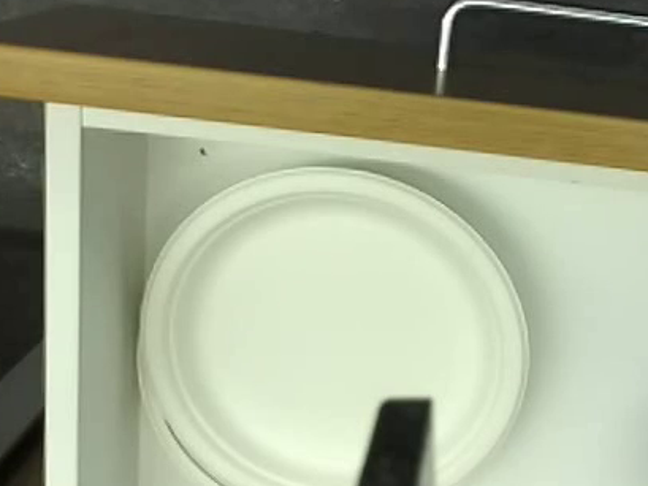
Q: In three-dimensional space, how far apart are pixel (515, 43) and pixel (618, 456)?
A: 47.6 centimetres
B: 30.4 centimetres
C: 74.5 centimetres
A: C
Q: How far is pixel (70, 379) away from pixel (580, 152)?
A: 33.6 centimetres
B: 22.9 centimetres
A: B
Q: Which one is closer to the lens, pixel (580, 152) or pixel (618, 456), in this image?
A: pixel (580, 152)
B: pixel (618, 456)
A: A
Q: please estimate depth for pixel (515, 43)
A: 123.1 centimetres
B: 224.7 centimetres
C: 410.3 centimetres
D: 67.4 centimetres
A: A
Q: Depth estimate for pixel (487, 401), please.
A: 53.8 centimetres
B: 26.0 centimetres
C: 111.7 centimetres
A: A
Q: How much is the distance from pixel (406, 274) to pixel (487, 401)?
A: 29.1 centimetres
B: 14.3 centimetres
C: 3.5 centimetres
D: 7.1 centimetres
A: D
